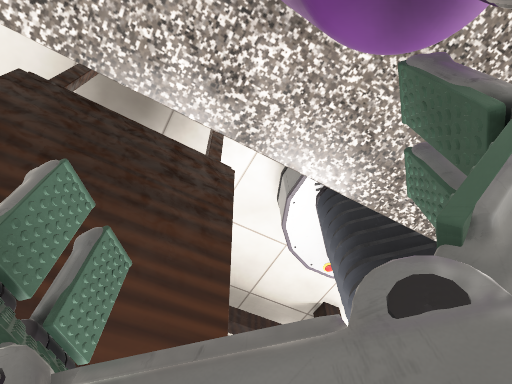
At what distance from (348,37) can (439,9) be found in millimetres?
35

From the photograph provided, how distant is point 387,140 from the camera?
1.328 ft

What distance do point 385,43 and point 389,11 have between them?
0.067ft

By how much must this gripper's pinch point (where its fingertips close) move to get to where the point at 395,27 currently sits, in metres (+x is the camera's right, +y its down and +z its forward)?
(0.054, -0.053, -0.001)

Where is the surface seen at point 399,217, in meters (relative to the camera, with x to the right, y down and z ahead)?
(0.186, 0.033, 0.462)

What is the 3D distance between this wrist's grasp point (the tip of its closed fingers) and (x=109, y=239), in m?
0.057

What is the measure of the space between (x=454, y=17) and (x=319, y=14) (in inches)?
1.88

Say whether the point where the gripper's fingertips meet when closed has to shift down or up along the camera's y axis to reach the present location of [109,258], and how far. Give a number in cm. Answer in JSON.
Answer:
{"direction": "down", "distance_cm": 3.0}

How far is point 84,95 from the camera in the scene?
126.2 centimetres

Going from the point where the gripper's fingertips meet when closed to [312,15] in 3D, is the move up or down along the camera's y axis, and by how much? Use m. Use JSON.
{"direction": "up", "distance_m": 0.066}

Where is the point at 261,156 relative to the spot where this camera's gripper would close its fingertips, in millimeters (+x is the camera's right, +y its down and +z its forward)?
(26, -134, 1278)

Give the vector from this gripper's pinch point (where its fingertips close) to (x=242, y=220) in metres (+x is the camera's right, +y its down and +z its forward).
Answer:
(-0.055, 0.130, 1.438)

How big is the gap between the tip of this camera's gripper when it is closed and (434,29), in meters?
0.087

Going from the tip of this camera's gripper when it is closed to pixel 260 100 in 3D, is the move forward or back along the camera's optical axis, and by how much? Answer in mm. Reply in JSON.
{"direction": "forward", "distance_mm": 247}

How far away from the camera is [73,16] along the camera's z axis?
0.330 metres

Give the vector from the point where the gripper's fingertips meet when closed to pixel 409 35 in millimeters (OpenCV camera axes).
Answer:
(61, -52, 3)

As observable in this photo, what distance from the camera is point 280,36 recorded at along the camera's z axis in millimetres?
344

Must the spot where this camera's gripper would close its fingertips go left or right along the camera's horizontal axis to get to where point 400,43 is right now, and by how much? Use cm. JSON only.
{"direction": "right", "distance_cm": 6.0}

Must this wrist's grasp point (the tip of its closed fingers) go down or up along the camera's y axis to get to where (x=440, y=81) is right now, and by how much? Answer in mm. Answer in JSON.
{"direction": "up", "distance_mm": 22}

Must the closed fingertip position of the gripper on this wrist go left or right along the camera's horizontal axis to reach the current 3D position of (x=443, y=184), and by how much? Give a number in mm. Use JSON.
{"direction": "right", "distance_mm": 58}
